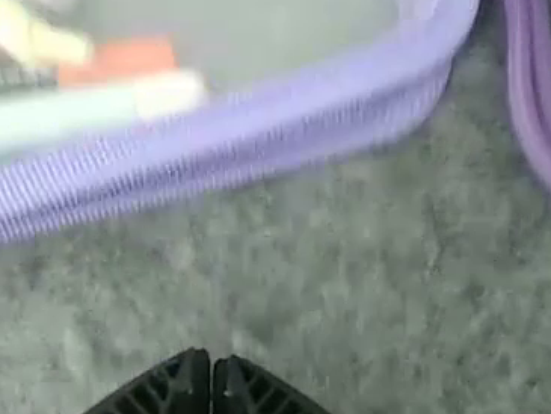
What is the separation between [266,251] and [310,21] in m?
0.053

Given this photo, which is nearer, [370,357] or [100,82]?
[370,357]

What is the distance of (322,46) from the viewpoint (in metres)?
0.155

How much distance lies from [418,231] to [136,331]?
63 mm

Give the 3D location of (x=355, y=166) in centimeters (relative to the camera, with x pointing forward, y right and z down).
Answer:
(14.7, 1.7, -0.9)

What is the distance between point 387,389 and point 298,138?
0.179 ft

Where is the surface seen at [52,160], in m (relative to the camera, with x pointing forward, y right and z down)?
(0.136, -0.045, -0.009)

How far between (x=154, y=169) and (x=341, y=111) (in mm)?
40

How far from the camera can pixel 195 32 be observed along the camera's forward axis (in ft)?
0.521

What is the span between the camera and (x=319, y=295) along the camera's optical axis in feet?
0.460

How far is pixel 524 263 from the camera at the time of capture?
139 millimetres

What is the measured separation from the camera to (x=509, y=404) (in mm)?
132

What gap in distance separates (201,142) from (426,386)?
0.066 metres

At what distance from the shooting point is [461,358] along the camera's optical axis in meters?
0.135

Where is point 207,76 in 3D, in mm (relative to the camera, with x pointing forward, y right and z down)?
(156, -15, -29)

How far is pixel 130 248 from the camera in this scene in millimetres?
146

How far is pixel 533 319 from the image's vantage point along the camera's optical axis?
13.5 cm

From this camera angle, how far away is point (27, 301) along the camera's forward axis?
0.475ft

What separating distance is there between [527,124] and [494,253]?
2.7 centimetres
